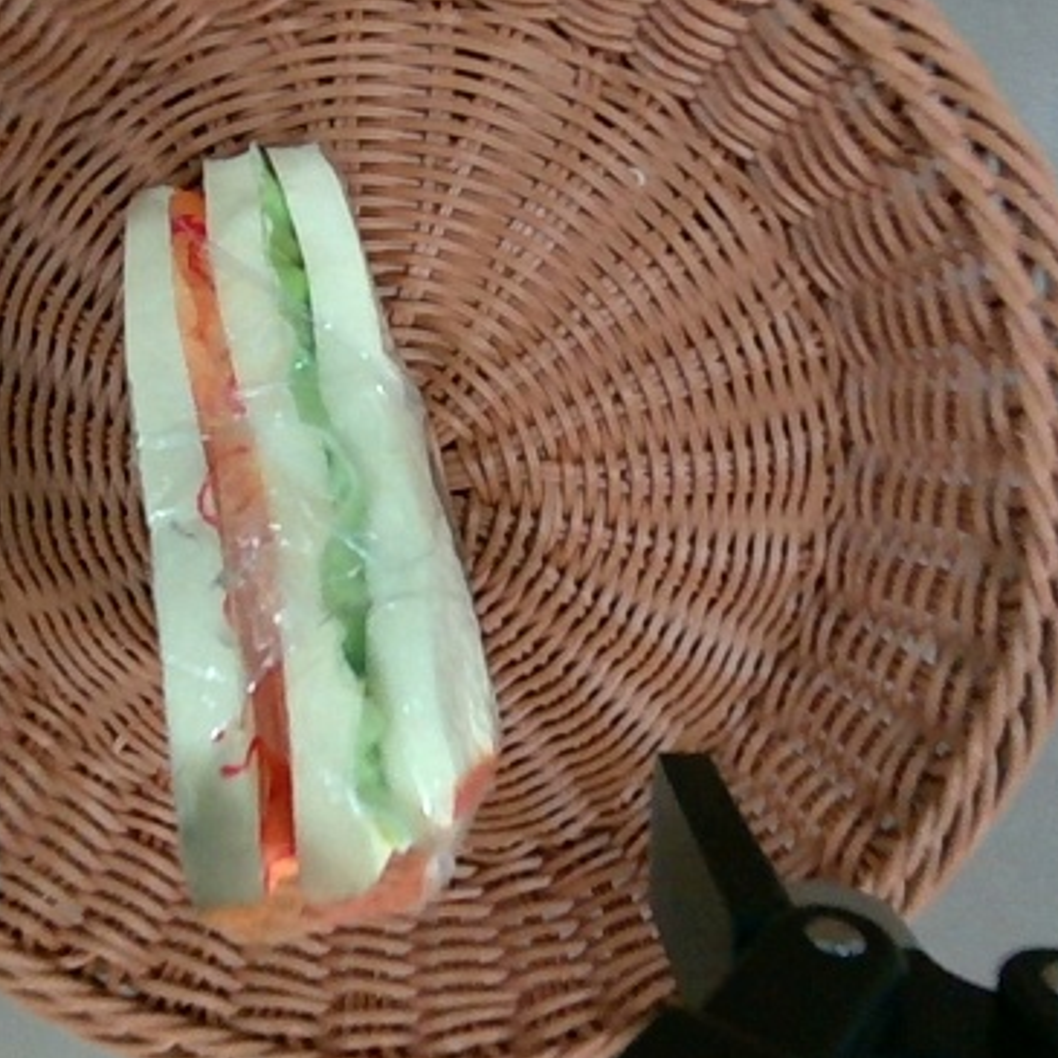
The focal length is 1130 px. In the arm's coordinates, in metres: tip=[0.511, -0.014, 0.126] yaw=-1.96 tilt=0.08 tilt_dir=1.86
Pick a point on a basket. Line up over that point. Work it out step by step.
Basket: at (726, 282)
Going straight down, the gripper lands at: (335, 747)
Error right in the picture: about 0.078 m
Error up in the picture: about 0.058 m
Picture right, in the arm's axes = (cos(yaw), sin(yaw)) = (cos(-1.96), sin(-1.96)) = (-0.379, -0.925)
Picture up, in the arm's axes = (-sin(yaw), cos(yaw)) = (0.925, -0.379)
Move = error right * picture right + error up * picture up = 0.078 * (-0.379, -0.925) + 0.058 * (0.925, -0.379) = (0.024, -0.094) m
Target = tip + move = (0.511, -0.014) + (0.024, -0.094) = (0.535, -0.108) m
Length of the move = sqrt(0.024^2 + (-0.094)^2) = 0.097 m
Already lined up (within 0.02 m)? 0.097 >= 0.02, so no
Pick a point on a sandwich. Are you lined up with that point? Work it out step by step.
Sandwich: at (305, 572)
Going straight down, the gripper lands at: (335, 747)
Error right in the picture: about -0.006 m
Error up in the picture: about 0.020 m
Picture right, in the arm's axes = (cos(yaw), sin(yaw)) = (cos(-1.96), sin(-1.96)) = (-0.379, -0.925)
Picture up, in the arm's axes = (-sin(yaw), cos(yaw)) = (0.925, -0.379)
Move = error right * picture right + error up * picture up = -0.006 * (-0.379, -0.925) + 0.020 * (0.925, -0.379) = (0.021, -0.002) m
Target = tip + move = (0.511, -0.014) + (0.021, -0.002) = (0.532, -0.016) m
Length of the move = sqrt(0.021^2 + (-0.002)^2) = 0.021 m
Lined up (within 0.02 m)? 0.021 >= 0.02, so no
